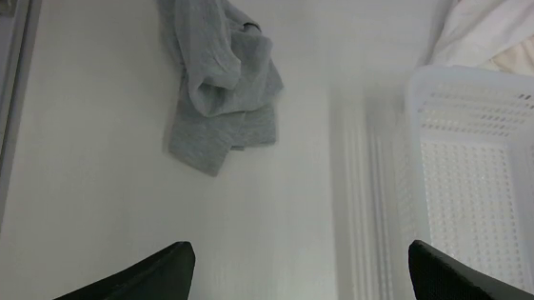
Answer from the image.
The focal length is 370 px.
Along the approach direction, how far is the grey garment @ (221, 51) past the fingertips (cm)? A rough figure will do. Write numbers in words.
twenty-three centimetres

Which way must you shift to be aligned with the grey garment: left or right?
left

